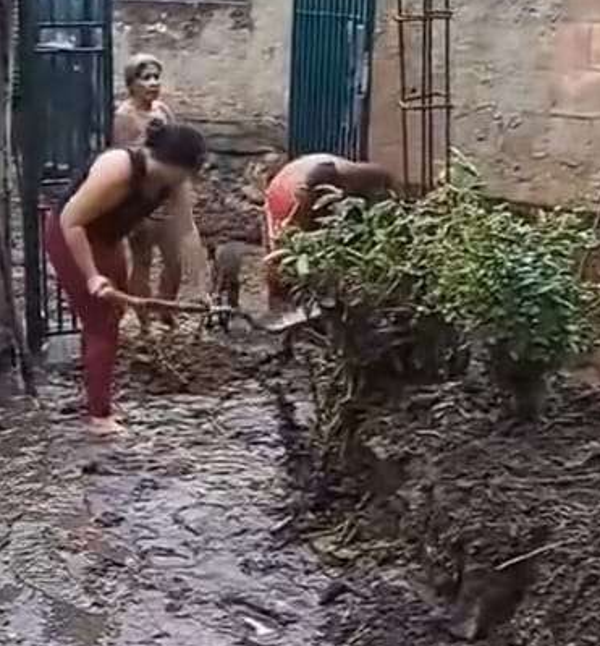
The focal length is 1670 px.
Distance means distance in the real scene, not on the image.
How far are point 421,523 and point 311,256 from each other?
1.12 m

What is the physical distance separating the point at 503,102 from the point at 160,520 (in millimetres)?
3839

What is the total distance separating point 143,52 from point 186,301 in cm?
591

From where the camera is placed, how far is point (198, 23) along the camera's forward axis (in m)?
13.7

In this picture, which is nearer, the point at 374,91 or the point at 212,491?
the point at 212,491

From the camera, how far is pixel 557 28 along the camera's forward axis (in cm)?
882

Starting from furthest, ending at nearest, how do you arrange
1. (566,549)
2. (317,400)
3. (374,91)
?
(374,91) > (317,400) > (566,549)

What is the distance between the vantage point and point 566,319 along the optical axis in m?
5.48

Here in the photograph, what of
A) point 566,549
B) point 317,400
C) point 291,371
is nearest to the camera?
point 566,549

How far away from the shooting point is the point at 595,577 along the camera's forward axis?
452cm

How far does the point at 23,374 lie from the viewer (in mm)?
8465

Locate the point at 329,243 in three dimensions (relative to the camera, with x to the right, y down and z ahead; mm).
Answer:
(104, -284, 6060)

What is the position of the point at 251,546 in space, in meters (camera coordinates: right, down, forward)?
(-0.17, 0.81, 6.00)

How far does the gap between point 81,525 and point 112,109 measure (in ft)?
12.3

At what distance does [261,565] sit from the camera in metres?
5.80

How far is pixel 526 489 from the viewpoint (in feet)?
16.8

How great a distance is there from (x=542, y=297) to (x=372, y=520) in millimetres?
1064

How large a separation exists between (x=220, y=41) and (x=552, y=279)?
332 inches

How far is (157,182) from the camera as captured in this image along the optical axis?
7.37m

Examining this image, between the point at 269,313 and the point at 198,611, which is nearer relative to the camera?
the point at 198,611

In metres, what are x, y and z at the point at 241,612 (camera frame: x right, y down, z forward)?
(-0.19, 0.94, 5.38)

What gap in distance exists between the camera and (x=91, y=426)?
7607 millimetres

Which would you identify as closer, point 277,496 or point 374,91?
point 277,496
